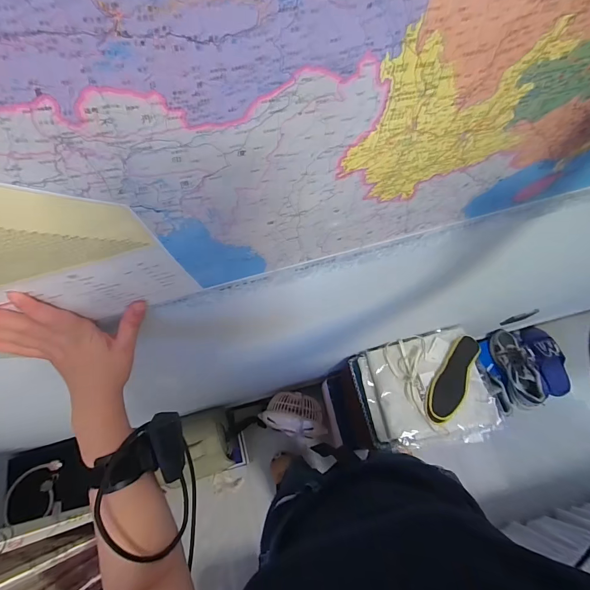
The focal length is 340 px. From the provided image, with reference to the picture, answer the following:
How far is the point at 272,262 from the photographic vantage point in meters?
0.339

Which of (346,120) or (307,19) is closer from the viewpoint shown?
(307,19)

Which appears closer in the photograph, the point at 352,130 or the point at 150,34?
the point at 150,34

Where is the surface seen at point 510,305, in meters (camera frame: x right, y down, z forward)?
(0.731, 0.035, 1.167)

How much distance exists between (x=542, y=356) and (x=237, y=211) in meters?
1.563

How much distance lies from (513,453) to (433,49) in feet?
5.109

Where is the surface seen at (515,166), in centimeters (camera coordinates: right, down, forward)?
(19.0, -11.1, 29.6)

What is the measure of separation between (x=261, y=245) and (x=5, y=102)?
0.186 metres

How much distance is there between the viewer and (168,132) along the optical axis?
17.8 cm

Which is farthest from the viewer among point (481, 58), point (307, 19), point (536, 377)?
point (536, 377)

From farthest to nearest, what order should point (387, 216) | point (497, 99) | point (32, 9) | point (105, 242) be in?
point (387, 216)
point (105, 242)
point (497, 99)
point (32, 9)

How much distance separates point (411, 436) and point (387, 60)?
0.883 metres

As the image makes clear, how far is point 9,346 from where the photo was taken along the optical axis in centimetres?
32.2

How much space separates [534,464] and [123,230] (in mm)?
1566

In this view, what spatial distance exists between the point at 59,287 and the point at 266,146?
212mm

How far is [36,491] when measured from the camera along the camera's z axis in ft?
3.290

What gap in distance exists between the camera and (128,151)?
182mm

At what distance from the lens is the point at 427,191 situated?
0.963 ft

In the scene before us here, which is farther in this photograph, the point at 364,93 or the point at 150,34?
the point at 364,93

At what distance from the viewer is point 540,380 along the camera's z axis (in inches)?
49.30

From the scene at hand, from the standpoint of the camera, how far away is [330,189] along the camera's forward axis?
0.254 m

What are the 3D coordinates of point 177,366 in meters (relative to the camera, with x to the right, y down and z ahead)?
(-0.253, 0.153, 0.736)

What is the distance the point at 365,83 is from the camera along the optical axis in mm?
181
